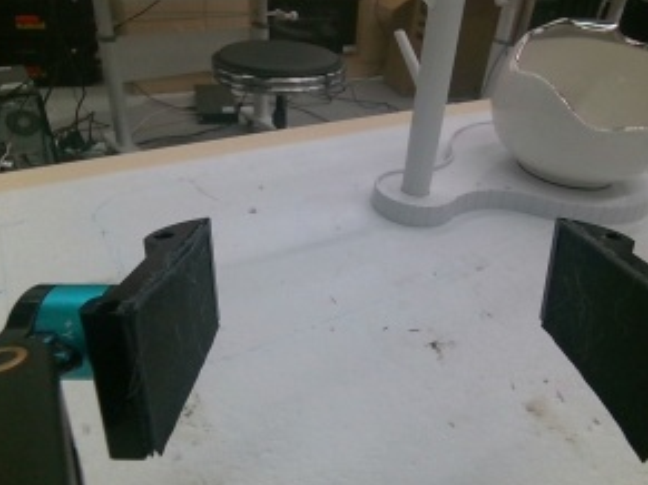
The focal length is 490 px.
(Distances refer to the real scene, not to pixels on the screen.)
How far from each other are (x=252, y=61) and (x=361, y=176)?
32.00 inches

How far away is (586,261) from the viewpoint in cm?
9.1

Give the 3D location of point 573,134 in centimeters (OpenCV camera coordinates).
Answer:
(16.5, -7.1, 31.3)

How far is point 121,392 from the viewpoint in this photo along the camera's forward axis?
71 millimetres

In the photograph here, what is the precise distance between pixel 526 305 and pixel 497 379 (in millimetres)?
61

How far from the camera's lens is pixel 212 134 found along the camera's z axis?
6.661 ft

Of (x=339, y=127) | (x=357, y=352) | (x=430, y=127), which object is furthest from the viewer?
(x=339, y=127)

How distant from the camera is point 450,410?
20.3 centimetres

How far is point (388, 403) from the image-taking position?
20.5 cm

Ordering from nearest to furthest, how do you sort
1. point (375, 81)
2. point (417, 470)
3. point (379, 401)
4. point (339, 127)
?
point (417, 470), point (379, 401), point (339, 127), point (375, 81)

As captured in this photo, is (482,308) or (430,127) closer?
(482,308)

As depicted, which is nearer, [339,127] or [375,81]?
[339,127]

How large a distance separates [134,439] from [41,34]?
268.2 cm

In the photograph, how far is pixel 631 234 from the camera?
33.4cm

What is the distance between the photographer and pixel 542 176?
0.36m

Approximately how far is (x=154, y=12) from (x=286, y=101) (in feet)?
2.85

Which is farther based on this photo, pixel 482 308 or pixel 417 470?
pixel 482 308

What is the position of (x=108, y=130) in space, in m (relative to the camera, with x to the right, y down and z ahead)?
(-0.795, -0.414, 1.804)

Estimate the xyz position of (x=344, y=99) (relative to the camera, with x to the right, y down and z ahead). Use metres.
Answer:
(0.107, -0.749, 2.526)

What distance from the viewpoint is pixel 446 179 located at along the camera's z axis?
357mm

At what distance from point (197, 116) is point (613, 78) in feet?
6.55

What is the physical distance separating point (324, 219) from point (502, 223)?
0.12m

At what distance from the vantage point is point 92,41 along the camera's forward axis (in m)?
2.29
